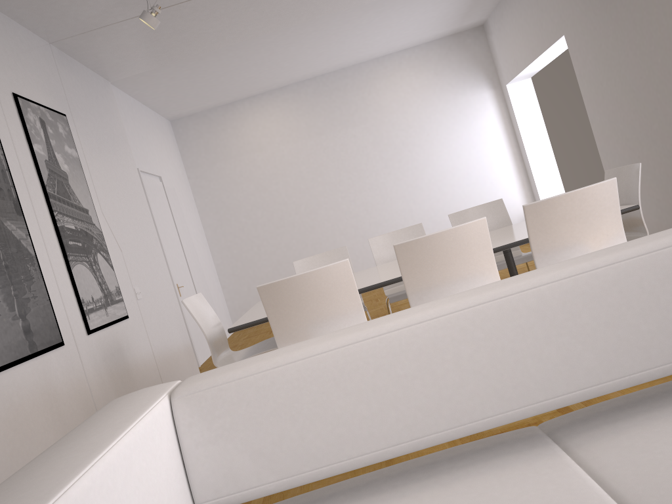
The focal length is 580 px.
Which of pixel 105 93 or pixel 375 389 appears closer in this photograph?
pixel 375 389

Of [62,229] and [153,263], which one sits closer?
[62,229]

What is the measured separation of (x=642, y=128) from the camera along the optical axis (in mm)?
5669

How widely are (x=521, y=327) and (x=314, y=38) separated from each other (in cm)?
684

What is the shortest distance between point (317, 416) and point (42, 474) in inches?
20.1

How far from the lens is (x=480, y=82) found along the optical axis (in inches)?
363

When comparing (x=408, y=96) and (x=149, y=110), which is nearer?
(x=149, y=110)

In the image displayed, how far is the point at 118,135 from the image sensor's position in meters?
6.05

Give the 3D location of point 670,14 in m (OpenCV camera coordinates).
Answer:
(2.74, -1.85, 4.76)

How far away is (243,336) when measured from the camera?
27.4 ft

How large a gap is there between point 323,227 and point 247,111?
2200 mm

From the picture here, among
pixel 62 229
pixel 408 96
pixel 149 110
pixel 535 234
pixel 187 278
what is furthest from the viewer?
pixel 408 96

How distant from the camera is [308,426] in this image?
1181mm

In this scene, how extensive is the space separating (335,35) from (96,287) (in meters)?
4.73

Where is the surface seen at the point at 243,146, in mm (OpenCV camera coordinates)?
(-1466, -1481, 9252)

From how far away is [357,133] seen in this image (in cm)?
924

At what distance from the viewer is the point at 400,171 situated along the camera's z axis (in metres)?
9.24

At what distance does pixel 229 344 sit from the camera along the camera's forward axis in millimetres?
8045

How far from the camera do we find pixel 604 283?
1193 mm

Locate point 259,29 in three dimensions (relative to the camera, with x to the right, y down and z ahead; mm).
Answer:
(-800, -2205, 6091)

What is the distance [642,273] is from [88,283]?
3977 mm

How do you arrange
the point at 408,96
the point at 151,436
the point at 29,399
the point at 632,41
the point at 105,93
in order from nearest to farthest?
1. the point at 151,436
2. the point at 29,399
3. the point at 632,41
4. the point at 105,93
5. the point at 408,96

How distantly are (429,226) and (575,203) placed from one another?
645cm
